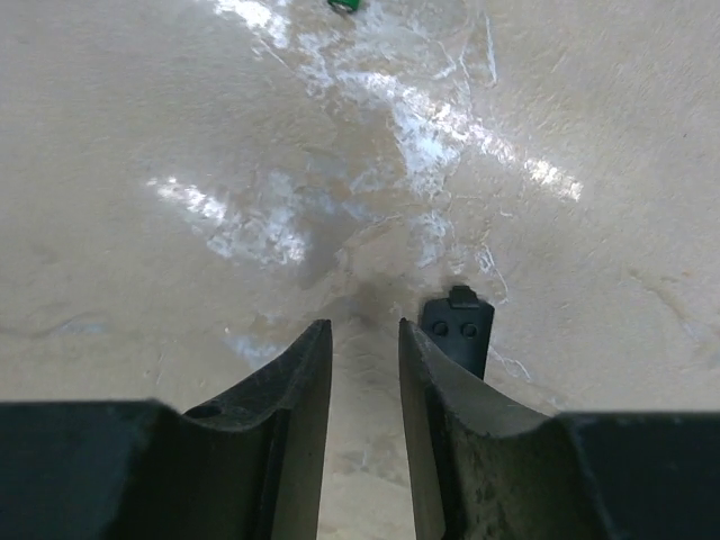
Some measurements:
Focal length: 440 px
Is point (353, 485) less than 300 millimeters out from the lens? yes
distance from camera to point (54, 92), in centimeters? 14.7
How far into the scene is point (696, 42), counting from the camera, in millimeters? 144
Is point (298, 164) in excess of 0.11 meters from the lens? yes
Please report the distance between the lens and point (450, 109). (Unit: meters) 0.150
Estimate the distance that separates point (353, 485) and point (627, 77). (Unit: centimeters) 19.4
